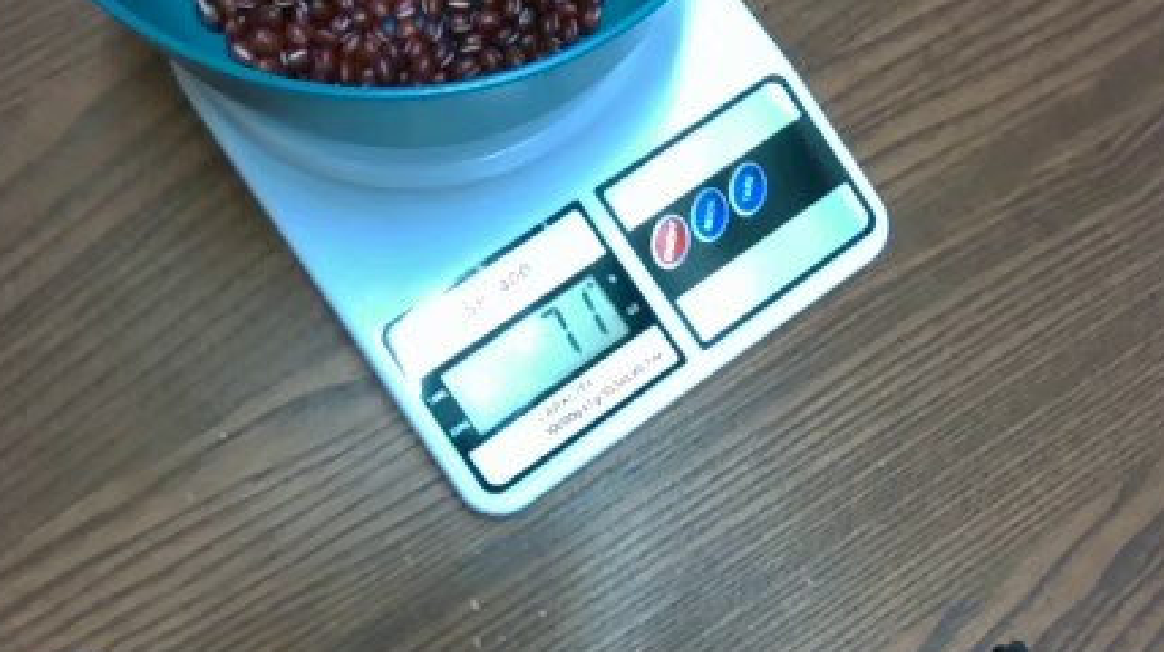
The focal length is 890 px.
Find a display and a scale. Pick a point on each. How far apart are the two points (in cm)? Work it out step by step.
Display: at (539, 351), depth ≈ 24.7 cm
Scale: at (558, 262), depth ≈ 24.9 cm
Difference in the image plane ≈ 2.6 cm
Depth difference = 24.9 - 24.7 = 0.2 cm
Distance = sqrt(difference in the image plane^2 + depth difference^2) = sqrt(2.6^2 + 0.2^2) = 2.6 cm
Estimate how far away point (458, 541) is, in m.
0.254
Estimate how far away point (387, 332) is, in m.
0.243
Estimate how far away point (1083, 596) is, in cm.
26.6
